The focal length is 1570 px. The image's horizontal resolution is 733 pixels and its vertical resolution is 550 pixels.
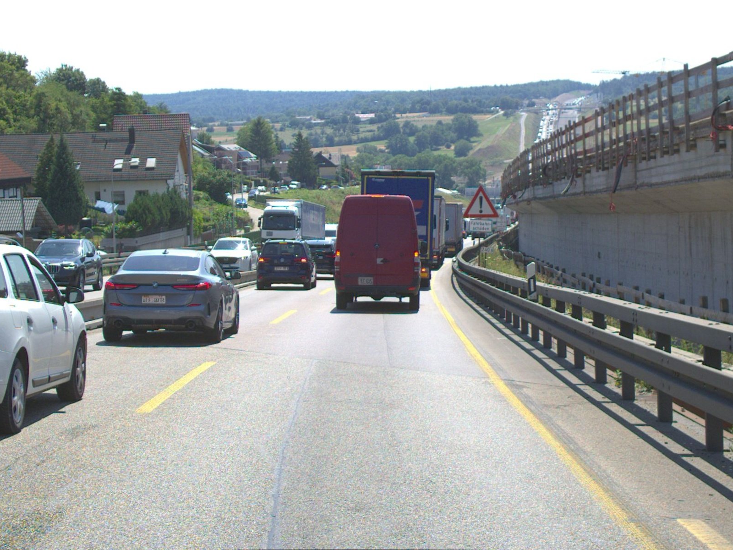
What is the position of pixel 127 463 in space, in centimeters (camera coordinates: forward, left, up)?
(1079, 164, -129)

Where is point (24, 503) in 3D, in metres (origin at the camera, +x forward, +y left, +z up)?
(9.13, 2.00, -1.32)

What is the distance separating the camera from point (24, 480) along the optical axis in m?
10.0

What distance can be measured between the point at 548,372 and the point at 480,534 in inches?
438

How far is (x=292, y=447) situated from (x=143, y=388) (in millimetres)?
5024

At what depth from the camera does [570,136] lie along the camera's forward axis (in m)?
54.9

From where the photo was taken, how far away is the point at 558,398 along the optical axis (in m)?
15.9

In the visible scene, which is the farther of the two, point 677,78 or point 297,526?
point 677,78

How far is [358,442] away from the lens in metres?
12.1

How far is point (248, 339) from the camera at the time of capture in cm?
2492

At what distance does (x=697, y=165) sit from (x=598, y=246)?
25405mm

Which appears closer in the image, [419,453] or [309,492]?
[309,492]

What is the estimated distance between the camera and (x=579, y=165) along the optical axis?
52.4 m

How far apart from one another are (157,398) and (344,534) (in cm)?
727

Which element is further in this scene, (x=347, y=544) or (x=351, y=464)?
(x=351, y=464)

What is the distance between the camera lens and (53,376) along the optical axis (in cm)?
1326

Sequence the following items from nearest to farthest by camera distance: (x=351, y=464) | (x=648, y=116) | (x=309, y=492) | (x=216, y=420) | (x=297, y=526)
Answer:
(x=297, y=526)
(x=309, y=492)
(x=351, y=464)
(x=216, y=420)
(x=648, y=116)

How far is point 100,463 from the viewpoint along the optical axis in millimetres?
10830

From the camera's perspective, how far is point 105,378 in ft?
57.1

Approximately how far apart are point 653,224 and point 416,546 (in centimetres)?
3684

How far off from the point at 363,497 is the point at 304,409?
16.2ft

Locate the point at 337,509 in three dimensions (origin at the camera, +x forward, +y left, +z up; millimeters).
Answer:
(9057, 168, -1342)

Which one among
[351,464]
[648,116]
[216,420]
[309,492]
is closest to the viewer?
[309,492]
